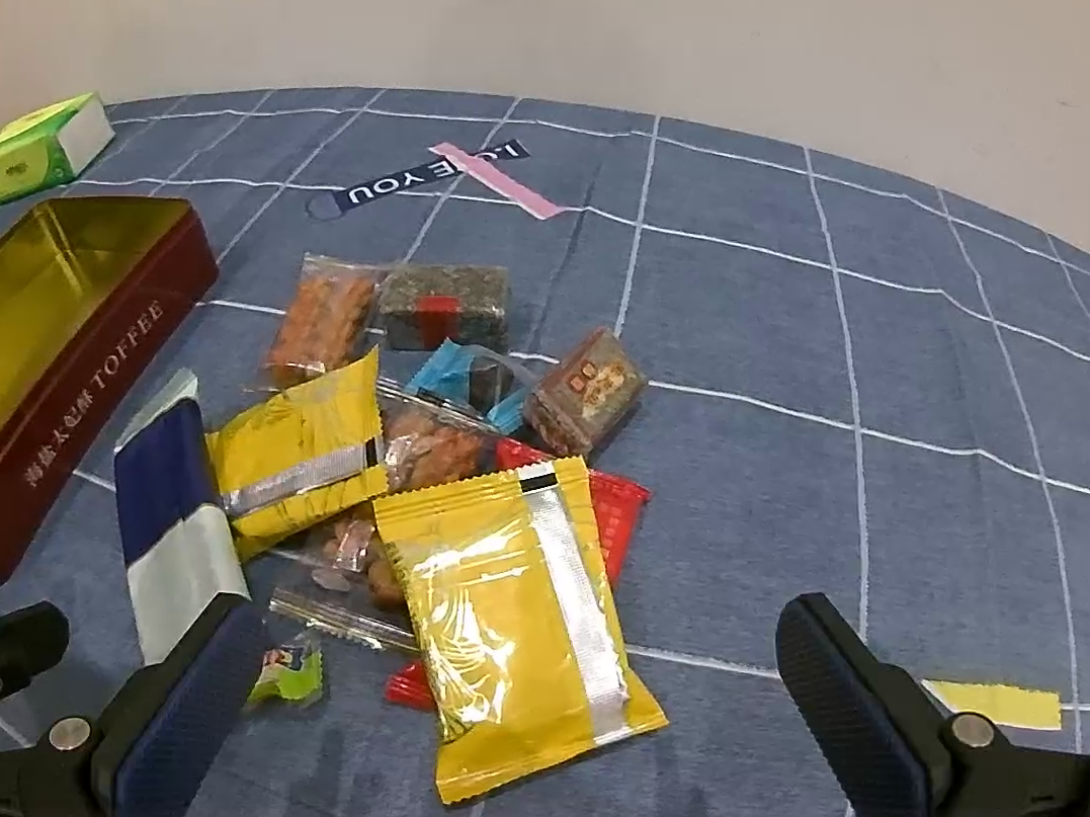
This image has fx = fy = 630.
required jaw opening for the yellow pouch @ <497, 561>	6.0cm
the blue checked cloth @ <902, 405> distance from the green tissue pack @ <42, 150>	70.3cm
distance camera to the blue checked cloth @ <902, 405>	27.7cm
proximity winner the yellow pouch @ <497, 561> vs the green tissue pack @ <42, 150>	the yellow pouch
